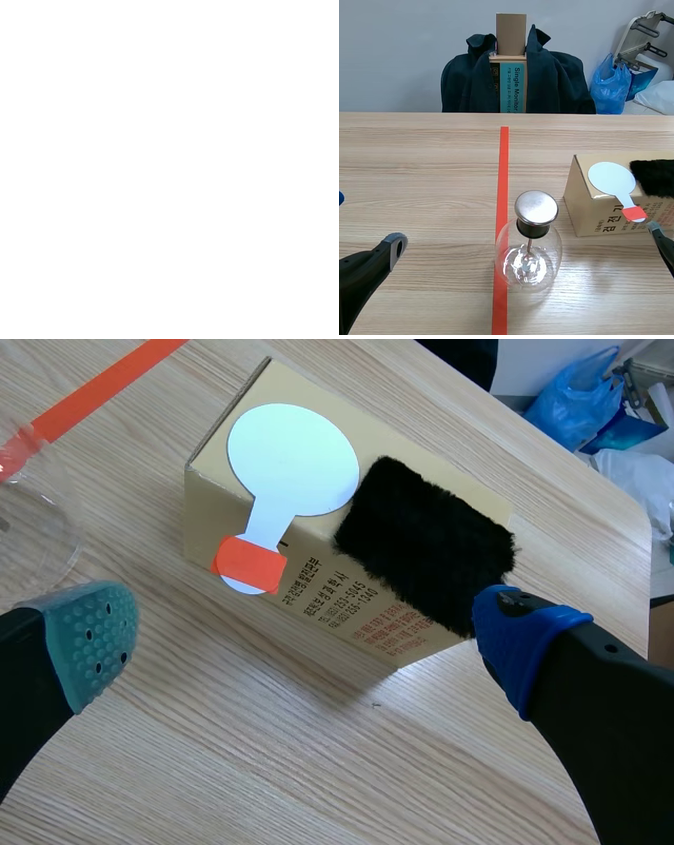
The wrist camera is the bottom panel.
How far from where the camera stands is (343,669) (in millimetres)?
305

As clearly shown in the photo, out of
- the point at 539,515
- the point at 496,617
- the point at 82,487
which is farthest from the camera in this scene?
the point at 539,515

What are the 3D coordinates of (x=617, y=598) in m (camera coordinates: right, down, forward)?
(0.294, 0.009, 0.437)

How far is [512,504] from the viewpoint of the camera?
433mm

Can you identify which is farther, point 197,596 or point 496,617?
point 197,596

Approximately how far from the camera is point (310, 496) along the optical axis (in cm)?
21.3

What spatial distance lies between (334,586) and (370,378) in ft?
0.948

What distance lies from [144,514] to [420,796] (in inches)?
11.04

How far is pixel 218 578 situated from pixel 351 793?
6.85 inches

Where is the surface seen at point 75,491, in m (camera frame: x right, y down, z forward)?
(-0.185, -0.068, 0.280)

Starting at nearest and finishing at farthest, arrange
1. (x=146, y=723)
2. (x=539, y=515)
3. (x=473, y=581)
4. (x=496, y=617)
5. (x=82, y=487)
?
(x=496, y=617) → (x=473, y=581) → (x=146, y=723) → (x=82, y=487) → (x=539, y=515)

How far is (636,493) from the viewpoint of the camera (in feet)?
6.098

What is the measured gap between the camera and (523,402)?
180.9 centimetres

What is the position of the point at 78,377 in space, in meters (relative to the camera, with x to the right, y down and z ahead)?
(-0.203, -0.162, 0.311)

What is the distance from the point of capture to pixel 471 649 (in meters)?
0.349

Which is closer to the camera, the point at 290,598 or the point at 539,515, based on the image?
the point at 290,598

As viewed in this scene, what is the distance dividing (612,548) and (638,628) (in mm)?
94

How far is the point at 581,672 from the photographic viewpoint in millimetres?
77

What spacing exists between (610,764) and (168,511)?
11.77 inches

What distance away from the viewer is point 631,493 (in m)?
1.867

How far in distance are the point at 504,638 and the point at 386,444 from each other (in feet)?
0.578

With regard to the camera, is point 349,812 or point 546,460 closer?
point 349,812

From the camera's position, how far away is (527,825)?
31.2 cm
